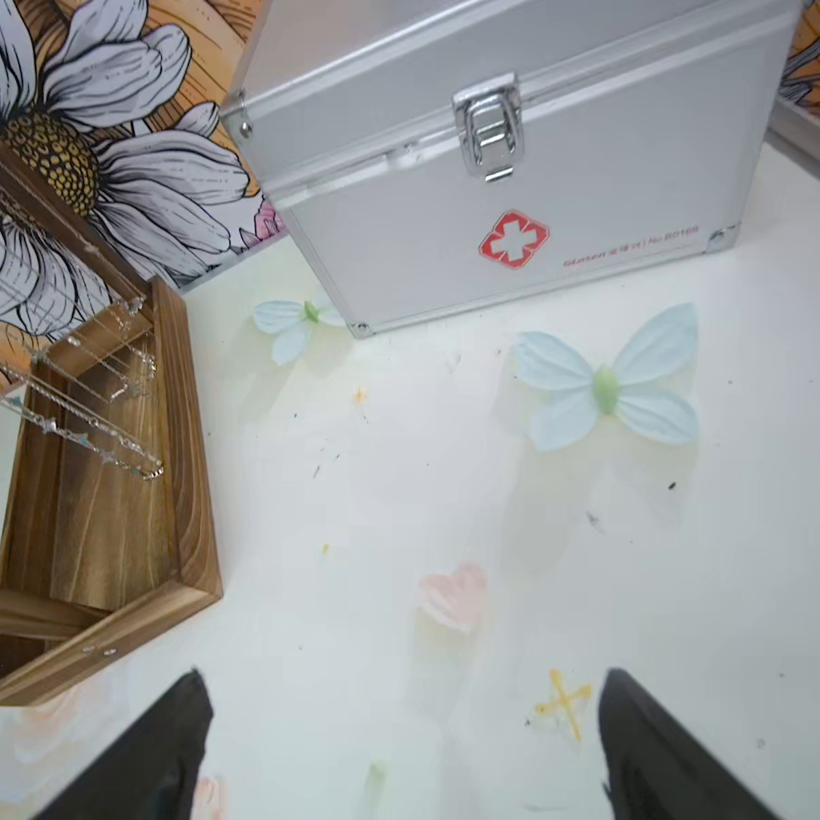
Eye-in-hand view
How far is it, along the gripper's heading, from the fingertips to the silver case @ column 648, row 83 (cm)? No need to be exact. 19
how to center the jaws on the silver case? left or right, up or down, how much
In cm, please. No need to be exact. right by 11, up by 12
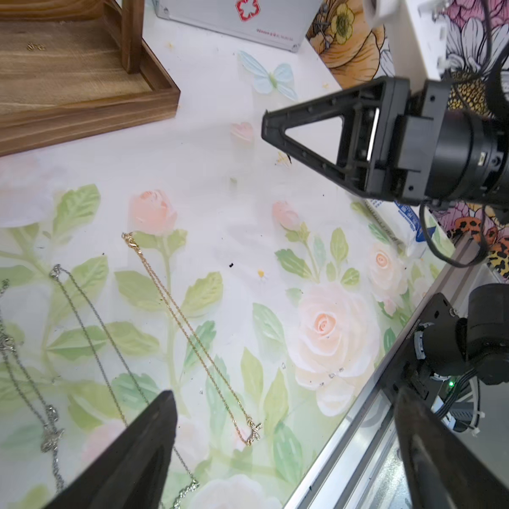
How far is it, along the gripper's heading, from the fingertips to the wooden stand @ column 31, row 75 (cm)? No need to be exact. 27
how to center the jaws on the wooden stand @ column 31, row 75? left or right, up or down, how much
In cm, please. No need to be exact. left by 26, up by 10
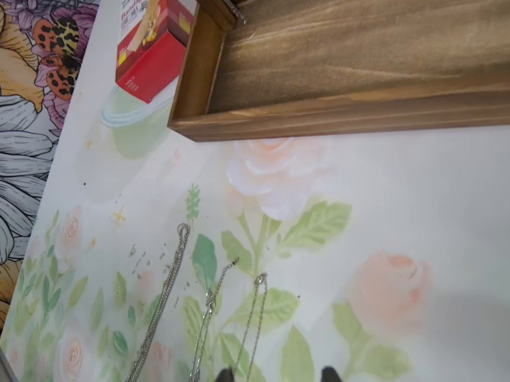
How far is it, along the gripper's heading, from the fingertips to the wooden stand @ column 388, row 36 (cm)? No need to be exact. 17
how to center the jaws on the wooden stand? left or right, up or down, how much
In cm, please. No need to be exact. right by 8, up by 10
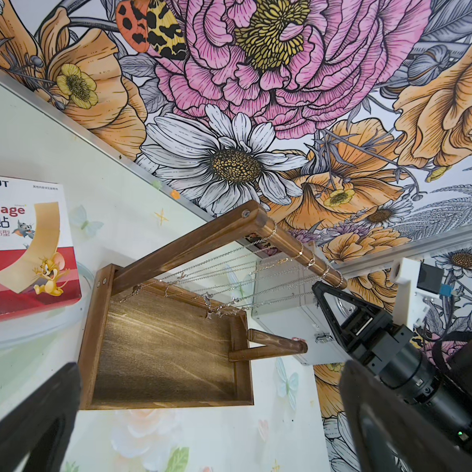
How far is it, along the gripper's heading, from the fingertips to the bandage box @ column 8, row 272 (cm)? No need to be exact. 14
